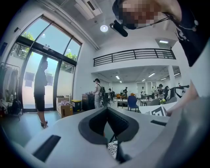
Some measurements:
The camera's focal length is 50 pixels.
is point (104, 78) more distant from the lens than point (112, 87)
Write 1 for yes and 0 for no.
0
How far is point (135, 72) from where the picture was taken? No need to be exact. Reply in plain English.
The depth is 3.5 m.
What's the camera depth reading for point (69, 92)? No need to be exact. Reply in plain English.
About 2.3 m.
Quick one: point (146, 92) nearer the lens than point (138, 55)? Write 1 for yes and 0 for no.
0
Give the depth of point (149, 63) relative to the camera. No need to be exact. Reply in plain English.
Maybe 2.0 m.
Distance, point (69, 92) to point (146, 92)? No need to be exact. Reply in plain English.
I'd say 7.1 m.
